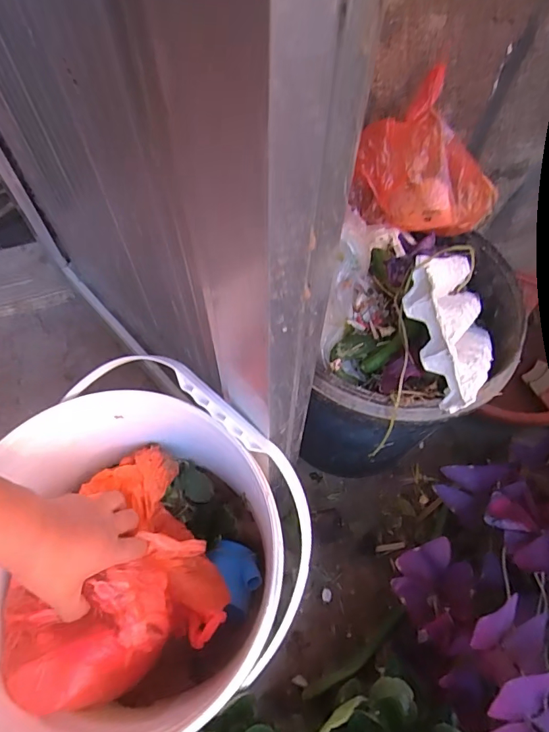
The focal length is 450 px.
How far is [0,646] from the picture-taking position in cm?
41.3

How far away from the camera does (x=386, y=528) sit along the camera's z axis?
751mm

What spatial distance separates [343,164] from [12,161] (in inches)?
22.13

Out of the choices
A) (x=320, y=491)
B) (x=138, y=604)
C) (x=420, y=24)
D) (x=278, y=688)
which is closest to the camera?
(x=138, y=604)

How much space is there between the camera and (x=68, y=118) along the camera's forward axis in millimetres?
330

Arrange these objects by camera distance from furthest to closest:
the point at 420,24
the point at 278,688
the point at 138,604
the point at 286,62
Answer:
the point at 278,688, the point at 420,24, the point at 138,604, the point at 286,62

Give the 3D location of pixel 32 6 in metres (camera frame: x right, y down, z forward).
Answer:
(-0.139, -0.206, 0.256)

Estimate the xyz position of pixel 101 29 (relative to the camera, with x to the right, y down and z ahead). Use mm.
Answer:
(-91, -176, 233)

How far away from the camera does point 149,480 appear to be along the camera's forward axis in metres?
0.515

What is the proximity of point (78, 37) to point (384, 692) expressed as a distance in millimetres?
515

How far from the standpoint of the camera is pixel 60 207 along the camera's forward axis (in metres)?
0.582

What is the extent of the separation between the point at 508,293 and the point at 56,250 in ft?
2.178

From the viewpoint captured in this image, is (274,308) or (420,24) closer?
(274,308)

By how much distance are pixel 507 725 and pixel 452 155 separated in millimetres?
536

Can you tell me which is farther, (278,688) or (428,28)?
(278,688)

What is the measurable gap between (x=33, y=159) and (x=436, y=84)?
497mm

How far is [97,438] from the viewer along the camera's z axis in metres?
0.505

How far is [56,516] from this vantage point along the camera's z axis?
393mm

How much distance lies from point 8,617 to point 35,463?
14.5 cm

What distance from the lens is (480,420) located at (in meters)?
0.777

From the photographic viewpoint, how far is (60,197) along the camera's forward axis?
551mm

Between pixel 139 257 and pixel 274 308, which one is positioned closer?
pixel 274 308

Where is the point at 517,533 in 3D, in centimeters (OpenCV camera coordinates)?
(24.3, 16.7, 44.6)
